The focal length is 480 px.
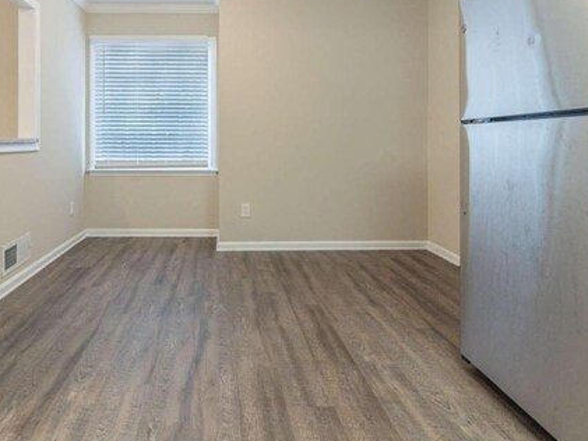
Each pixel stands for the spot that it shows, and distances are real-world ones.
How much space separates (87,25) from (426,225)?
13.7 feet

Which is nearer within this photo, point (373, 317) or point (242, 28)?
point (373, 317)

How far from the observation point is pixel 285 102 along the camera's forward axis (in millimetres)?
4619

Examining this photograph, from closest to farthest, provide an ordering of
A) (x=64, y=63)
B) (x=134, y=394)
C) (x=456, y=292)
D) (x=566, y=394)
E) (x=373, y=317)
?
1. (x=566, y=394)
2. (x=134, y=394)
3. (x=373, y=317)
4. (x=456, y=292)
5. (x=64, y=63)

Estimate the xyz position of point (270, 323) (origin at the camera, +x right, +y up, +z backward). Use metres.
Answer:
(-0.14, -0.59, -2.79)

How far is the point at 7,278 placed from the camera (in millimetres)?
3222

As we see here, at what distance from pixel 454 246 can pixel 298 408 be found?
9.26ft

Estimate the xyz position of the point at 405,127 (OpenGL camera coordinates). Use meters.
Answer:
(1.09, 0.92, -4.78)

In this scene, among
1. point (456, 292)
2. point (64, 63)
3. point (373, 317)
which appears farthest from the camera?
point (64, 63)

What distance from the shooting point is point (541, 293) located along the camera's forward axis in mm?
1661

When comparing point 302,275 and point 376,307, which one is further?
point 302,275

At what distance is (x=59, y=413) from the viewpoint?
1.78 meters

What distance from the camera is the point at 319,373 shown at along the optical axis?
7.19 feet

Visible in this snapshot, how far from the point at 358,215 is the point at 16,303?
3077 mm

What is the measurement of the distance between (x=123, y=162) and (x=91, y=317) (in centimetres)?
289

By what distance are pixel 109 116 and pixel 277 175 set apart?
6.90ft

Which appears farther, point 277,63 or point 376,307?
point 277,63

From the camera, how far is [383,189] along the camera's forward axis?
4.83 m

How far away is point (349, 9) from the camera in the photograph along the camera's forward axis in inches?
181

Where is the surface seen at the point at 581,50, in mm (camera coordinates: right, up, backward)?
(825, 490, -1420)

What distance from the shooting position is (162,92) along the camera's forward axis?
5275 mm

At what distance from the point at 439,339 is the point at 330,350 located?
595 millimetres

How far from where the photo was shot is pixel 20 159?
3386 mm
